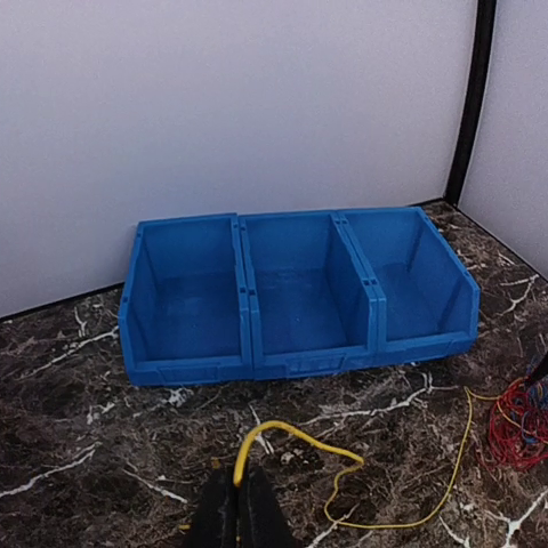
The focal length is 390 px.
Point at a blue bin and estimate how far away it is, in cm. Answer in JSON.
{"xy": [184, 311], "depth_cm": 59.2}
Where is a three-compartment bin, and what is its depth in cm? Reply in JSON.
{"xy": [427, 293], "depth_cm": 56.5}
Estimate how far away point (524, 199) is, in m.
0.664
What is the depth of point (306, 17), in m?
0.508
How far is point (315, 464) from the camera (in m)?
0.402
